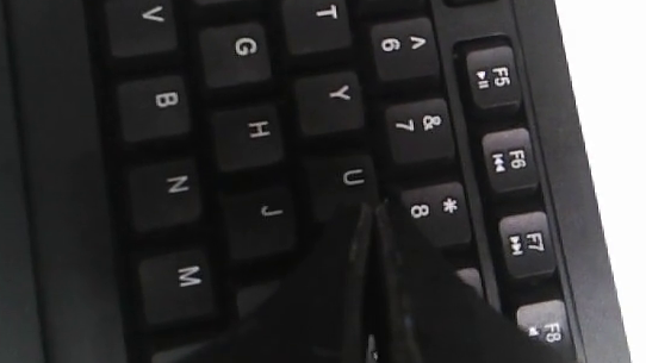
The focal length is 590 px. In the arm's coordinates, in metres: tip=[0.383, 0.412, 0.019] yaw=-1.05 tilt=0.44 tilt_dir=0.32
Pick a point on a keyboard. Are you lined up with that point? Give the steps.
Keyboard: pixel (248, 42)
Going straight down, the gripper lands at: (368, 267)
Gap right in the picture: about -0.027 m
Gap up in the picture: about 0.049 m
Picture right, in the arm's axes = (cos(yaw), sin(yaw)) = (cos(-1.05), sin(-1.05)) = (0.498, -0.867)
Picture up, in the arm's axes = (-sin(yaw), cos(yaw)) = (0.867, 0.498)
Move = gap right * picture right + gap up * picture up = -0.027 * (0.498, -0.867) + 0.049 * (0.867, 0.498) = (0.029, 0.048) m
Target = tip + move = (0.383, 0.412) + (0.029, 0.048) = (0.412, 0.460) m
Distance to move = sqrt(0.029^2 + 0.048^2) = 0.056 m
Lined up (within 0.02 m)? 0.056 >= 0.02, so no
